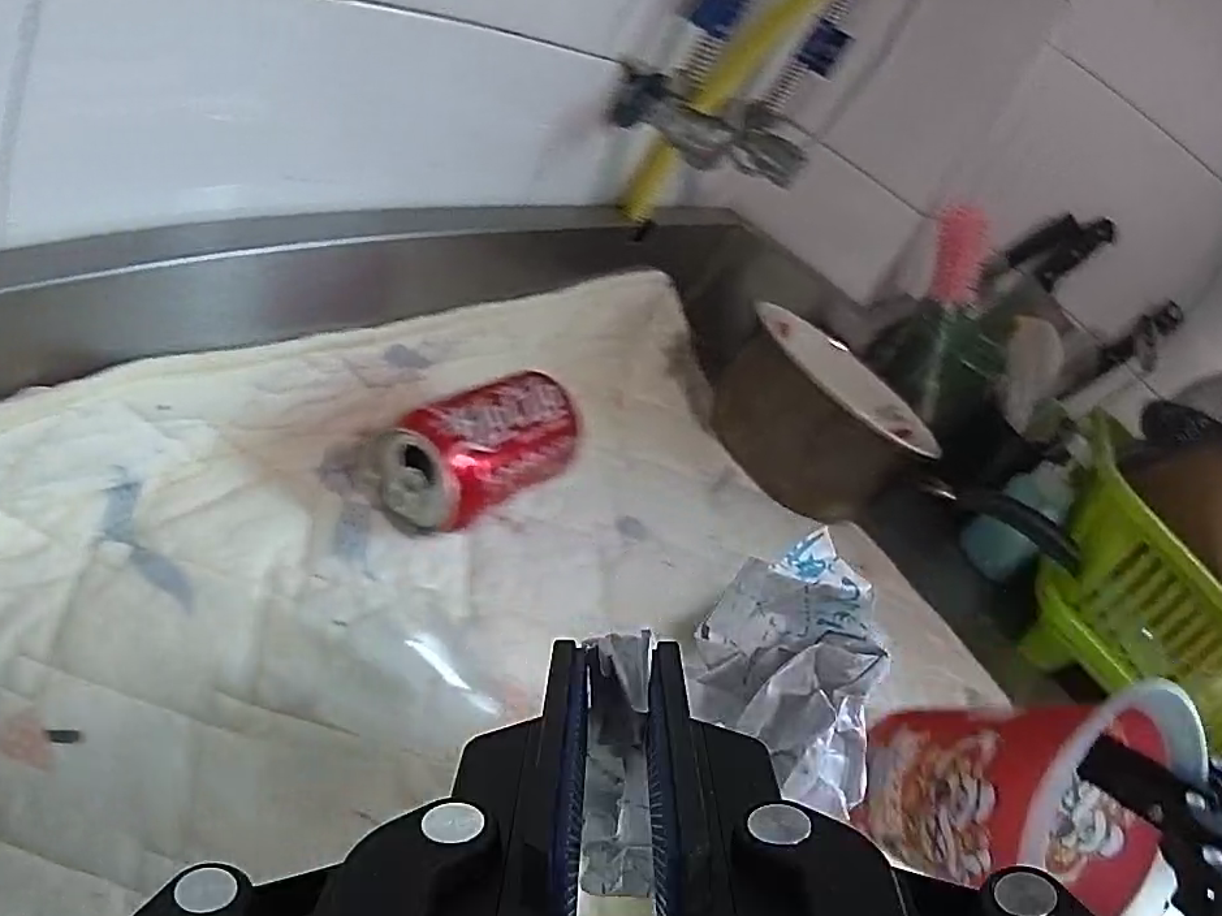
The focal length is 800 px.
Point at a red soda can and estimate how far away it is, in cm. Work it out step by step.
Pixel: (482, 444)
Endpoints: (447, 396), (501, 503)
Size in the image = sqrt((501 - 447)^2 + (503 - 396)^2) = 120 px
True size ≈ 5.8 cm
Depth = focal length * true size / size in the image = 800 * 5.8 / 120 = 38.7 cm
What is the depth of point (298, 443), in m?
0.393
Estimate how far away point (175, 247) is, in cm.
28.2
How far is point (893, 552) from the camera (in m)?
0.653
